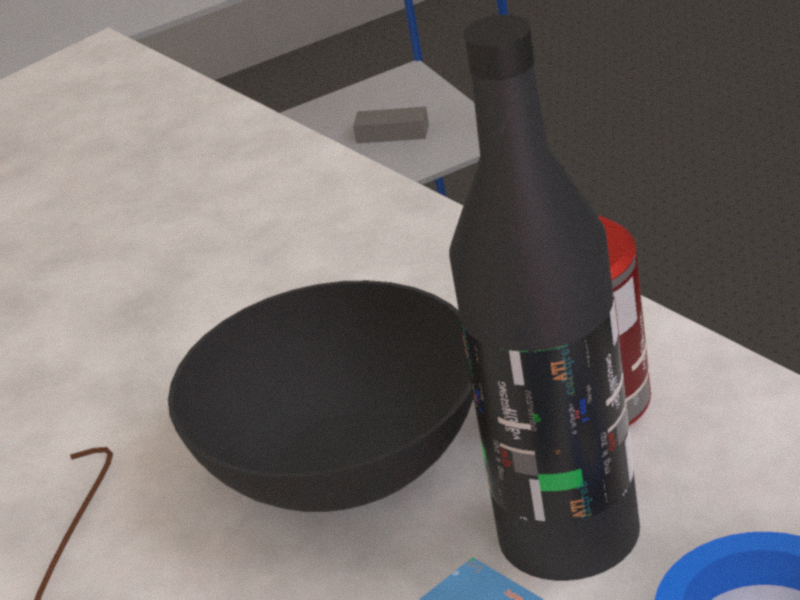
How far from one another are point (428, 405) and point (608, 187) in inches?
75.04

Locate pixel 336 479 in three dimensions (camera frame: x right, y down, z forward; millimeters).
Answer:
(-33, 93, 1000)

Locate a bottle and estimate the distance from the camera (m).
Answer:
(540, 331), 0.903 m

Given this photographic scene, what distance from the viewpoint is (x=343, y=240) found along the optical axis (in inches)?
50.93

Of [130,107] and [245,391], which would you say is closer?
[245,391]

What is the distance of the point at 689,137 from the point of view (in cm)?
305.9

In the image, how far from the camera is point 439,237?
1278 mm

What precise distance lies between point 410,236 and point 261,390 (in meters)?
0.199

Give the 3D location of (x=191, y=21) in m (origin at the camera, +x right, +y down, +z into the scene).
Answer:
(-0.369, -0.493, 3.402)

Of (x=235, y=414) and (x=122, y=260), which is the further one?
(x=122, y=260)

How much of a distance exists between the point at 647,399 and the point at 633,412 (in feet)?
0.051

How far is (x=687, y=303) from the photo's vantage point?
2700 millimetres

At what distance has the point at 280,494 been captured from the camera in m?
1.014

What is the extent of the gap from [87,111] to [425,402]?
0.512 metres

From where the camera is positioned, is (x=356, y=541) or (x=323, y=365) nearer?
(x=356, y=541)

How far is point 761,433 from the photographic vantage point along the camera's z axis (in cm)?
106.5

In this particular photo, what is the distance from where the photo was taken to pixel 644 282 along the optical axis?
2757 millimetres

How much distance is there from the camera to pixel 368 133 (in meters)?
2.100
